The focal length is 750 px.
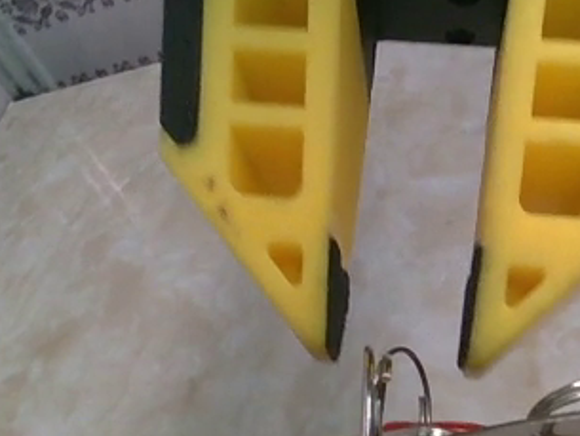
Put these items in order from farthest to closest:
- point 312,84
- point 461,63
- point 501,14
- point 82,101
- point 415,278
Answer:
1. point 82,101
2. point 461,63
3. point 415,278
4. point 501,14
5. point 312,84

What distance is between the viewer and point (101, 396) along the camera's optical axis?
466 mm

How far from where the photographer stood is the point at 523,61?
98 millimetres

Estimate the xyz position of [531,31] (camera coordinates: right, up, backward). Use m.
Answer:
(0.033, 0.025, -0.098)

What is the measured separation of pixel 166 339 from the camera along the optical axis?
476 millimetres

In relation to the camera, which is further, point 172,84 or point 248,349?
point 248,349

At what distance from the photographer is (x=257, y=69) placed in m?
0.110

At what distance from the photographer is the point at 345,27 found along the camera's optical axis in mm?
111

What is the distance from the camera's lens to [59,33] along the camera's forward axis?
85.7cm

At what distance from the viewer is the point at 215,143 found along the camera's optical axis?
10.8 centimetres

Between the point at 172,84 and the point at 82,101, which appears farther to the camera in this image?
the point at 82,101

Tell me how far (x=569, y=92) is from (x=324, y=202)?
0.038 meters

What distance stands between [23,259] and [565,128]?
0.569 m

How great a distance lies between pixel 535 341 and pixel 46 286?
366 mm

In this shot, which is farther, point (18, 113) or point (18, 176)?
point (18, 113)

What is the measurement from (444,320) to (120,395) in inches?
7.93

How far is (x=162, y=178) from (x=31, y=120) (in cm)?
25.0

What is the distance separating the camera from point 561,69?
0.098 metres

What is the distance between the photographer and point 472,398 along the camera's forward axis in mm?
355

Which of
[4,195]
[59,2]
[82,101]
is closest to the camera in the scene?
[4,195]

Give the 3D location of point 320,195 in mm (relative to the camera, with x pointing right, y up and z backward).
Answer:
(4, 3, -105)

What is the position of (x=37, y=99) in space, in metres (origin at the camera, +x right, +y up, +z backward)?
(-0.265, 0.125, -0.815)
